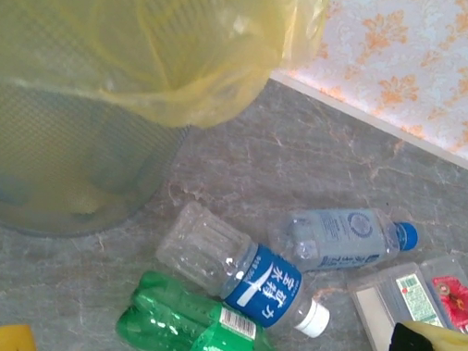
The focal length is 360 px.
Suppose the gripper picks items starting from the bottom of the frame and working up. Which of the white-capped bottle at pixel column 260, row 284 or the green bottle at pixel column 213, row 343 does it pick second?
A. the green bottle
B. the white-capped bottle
B
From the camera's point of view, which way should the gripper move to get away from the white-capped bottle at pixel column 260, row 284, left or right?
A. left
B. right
A
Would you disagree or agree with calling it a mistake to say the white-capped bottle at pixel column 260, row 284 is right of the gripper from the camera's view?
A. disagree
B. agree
A
